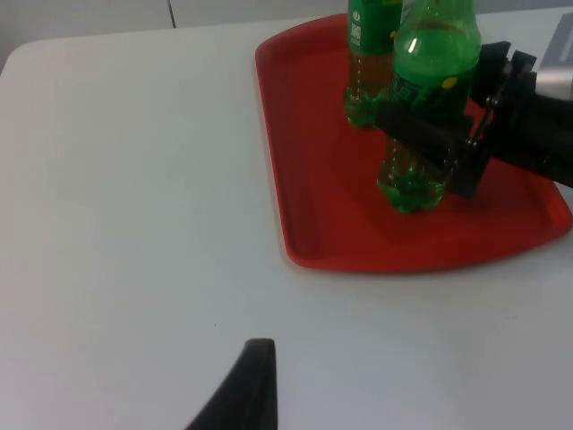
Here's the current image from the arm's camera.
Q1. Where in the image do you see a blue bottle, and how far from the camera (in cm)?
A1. Not visible

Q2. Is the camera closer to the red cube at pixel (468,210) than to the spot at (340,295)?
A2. Not visible

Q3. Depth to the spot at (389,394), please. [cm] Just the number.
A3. 40.3

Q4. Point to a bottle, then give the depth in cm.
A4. (430,73), 38.9 cm

